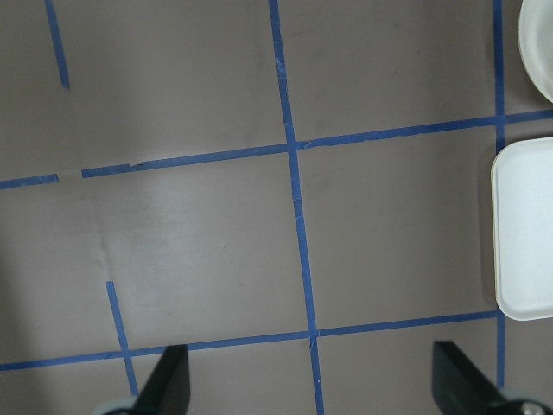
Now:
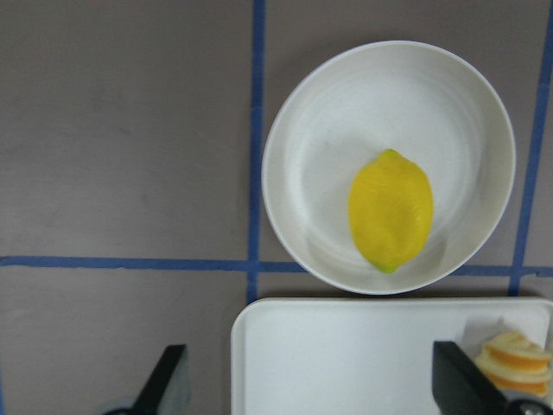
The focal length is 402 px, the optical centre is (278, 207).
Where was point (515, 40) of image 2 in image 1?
out of view
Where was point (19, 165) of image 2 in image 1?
[320, 65]
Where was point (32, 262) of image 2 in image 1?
[330, 142]
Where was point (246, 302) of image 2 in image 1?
[496, 150]
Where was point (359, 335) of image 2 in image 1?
out of view
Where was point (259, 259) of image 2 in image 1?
[504, 113]
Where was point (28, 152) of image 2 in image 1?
[327, 54]
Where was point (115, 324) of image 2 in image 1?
[394, 184]
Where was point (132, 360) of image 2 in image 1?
[408, 212]
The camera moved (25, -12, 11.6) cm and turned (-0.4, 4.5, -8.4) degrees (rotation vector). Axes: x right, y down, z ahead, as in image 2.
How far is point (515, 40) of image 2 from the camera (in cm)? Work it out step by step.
Match in image 1: out of view, so can't triangulate
Estimated depth ≈ 32.0 cm
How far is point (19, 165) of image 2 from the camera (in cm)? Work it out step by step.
Match in image 1: (320, 65)
Lens distortion: small
Without the rotation = (320, 65) rotated by (0.4, -4.5, 8.4) degrees = (309, 68)
Parallax in x = 309 - 19 = 290 px
Pixels from centre = 309 - 278 = 31 px
Depth = (focal length · move right - pixels from centre · move ahead) / parallax = (402 · 25 - 31 · 11.6) / 290 = (10050 - 359.6) / 290 = 9690.4 / 290 = 33.4 cm
